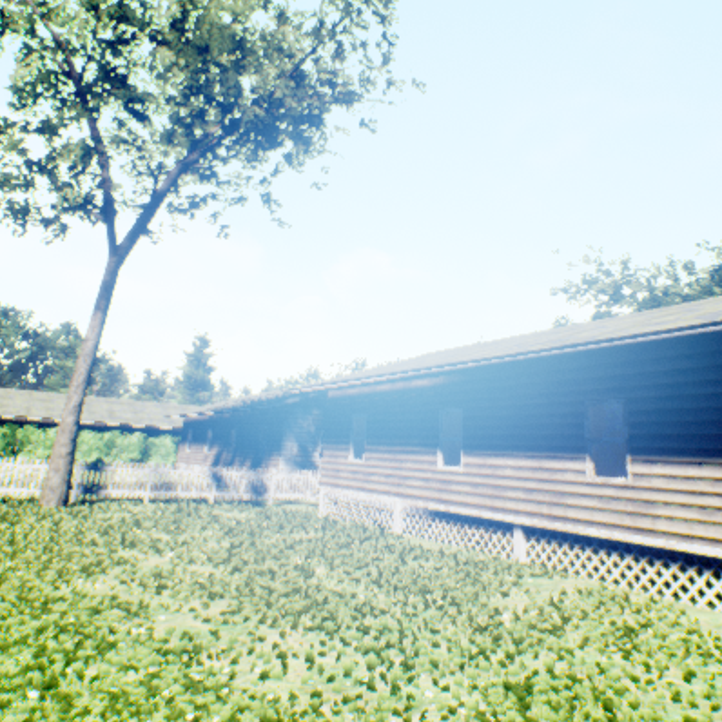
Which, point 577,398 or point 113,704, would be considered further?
point 577,398

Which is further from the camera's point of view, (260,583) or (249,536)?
(249,536)

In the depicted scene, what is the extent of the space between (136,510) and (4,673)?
14.6 meters

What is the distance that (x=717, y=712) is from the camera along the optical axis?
18.7 ft

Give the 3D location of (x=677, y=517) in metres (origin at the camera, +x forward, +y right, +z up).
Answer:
(10.20, 5.55, -2.68)

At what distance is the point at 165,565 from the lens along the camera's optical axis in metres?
11.8

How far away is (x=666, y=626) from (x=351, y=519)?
13.3 meters

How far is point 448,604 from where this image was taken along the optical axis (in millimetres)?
9521

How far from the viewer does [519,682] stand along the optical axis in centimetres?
639

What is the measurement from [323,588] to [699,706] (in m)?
5.70

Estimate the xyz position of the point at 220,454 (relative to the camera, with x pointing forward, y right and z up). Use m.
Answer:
(38.73, -8.70, -5.60)

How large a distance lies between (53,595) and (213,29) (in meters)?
17.5

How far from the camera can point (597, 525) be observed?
1162cm

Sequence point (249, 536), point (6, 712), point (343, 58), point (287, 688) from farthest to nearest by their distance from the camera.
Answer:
point (343, 58), point (249, 536), point (287, 688), point (6, 712)

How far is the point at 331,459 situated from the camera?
71.4 feet

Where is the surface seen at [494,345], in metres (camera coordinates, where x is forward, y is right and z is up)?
(17.88, 4.20, 0.55)

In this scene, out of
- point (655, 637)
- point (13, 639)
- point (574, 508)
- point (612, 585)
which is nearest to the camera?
point (13, 639)

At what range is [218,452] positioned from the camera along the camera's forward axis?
3911 centimetres

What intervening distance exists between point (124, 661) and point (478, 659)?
3.74 meters

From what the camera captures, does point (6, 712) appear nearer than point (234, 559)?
Yes

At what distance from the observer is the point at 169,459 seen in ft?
160

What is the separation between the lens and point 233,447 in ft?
129

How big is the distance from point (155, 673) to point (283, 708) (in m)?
1.46
